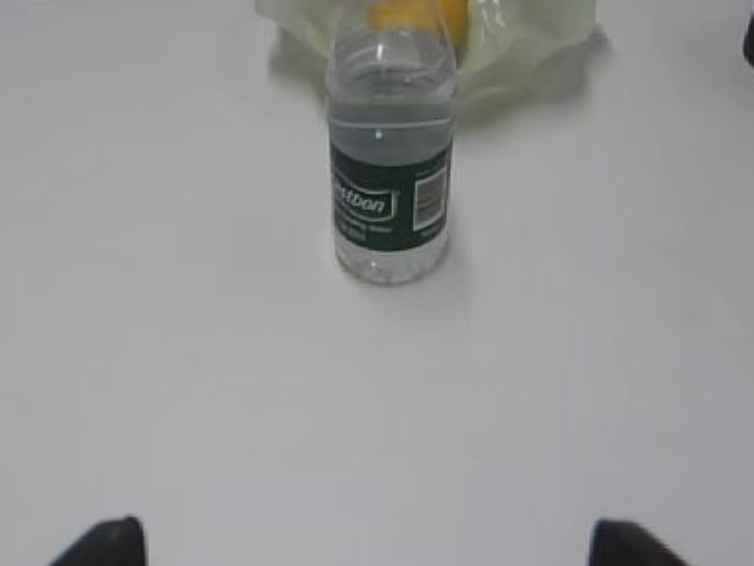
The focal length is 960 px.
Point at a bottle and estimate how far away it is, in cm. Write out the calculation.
Position in the image: (390, 67)
Opposite edges: (328, 97), (453, 97)
Size in the image = 453 − 328 = 125 px
Physical size ≈ 5.4 cm
Distance = focal length × physical size / size in the image = 960 × 5.4 / 125 = 41.5 cm
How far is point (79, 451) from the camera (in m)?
0.42
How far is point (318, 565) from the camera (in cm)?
37.8
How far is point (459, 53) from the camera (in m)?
0.61
